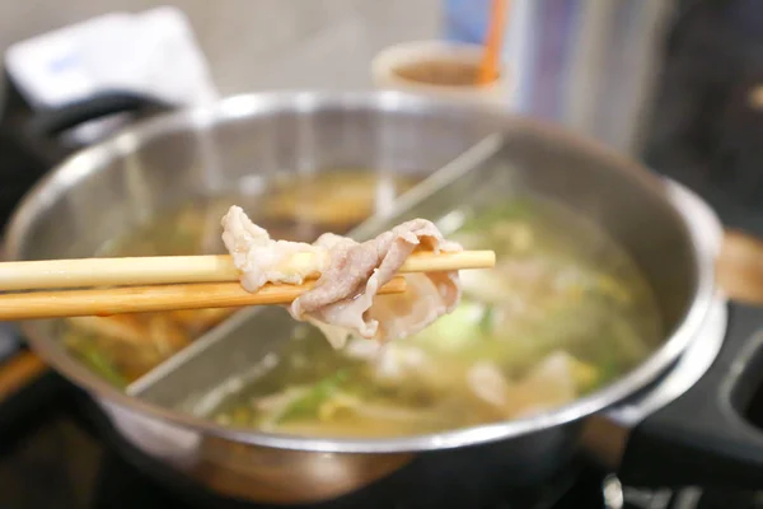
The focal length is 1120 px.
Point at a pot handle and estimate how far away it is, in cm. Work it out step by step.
Location: (93, 111)
Edges: (29, 125), (168, 104)
Apparent size = sqrt((168 - 29)**2 + (125 - 104)**2) = 141 px
Physical size ~ 8.1 cm
Depth = focal length * physical size / apparent size = 1120 * 8.1 / 141 = 64.3 cm
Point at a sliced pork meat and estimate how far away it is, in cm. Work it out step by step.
Location: (350, 279)
Edges: (230, 253), (459, 297)
Apparent size = sqrt((459 - 230)**2 + (297 - 253)**2) = 233 px
Physical size ~ 8.9 cm
Depth = focal length * physical size / apparent size = 1120 * 8.9 / 233 = 42.8 cm
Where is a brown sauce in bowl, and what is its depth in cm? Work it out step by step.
Location: (440, 73)
Edges: (393, 71), (478, 74)
Apparent size = sqrt((478 - 393)**2 + (74 - 71)**2) = 85 px
Physical size ~ 5.9 cm
Depth = focal length * physical size / apparent size = 1120 * 5.9 / 85 = 77.7 cm
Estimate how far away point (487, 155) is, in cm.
70.1
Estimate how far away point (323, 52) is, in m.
0.85
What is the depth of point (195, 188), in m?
0.71
